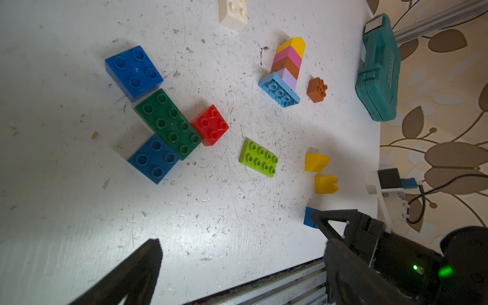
Input: If you sort the lego at (129, 67) and the lime-green long studded plastic brick at (256, 157) by negative x ascending, which is at index 0, the lego at (129, 67) or the lime-green long studded plastic brick at (256, 157)?
Output: The lime-green long studded plastic brick
Input: With x counting up from the image's left edge, would assigning the lime-green long studded plastic brick at (256, 157)'s x to the lego at (129, 67) by mistake give an x that is too small or too large?
Output: Too large
Input: If the camera's far clipping plane were pulled steadily inward, which of the lego at (129, 67) or the lime-green long studded plastic brick at (256, 157) would get clipped first?
Output: The lime-green long studded plastic brick
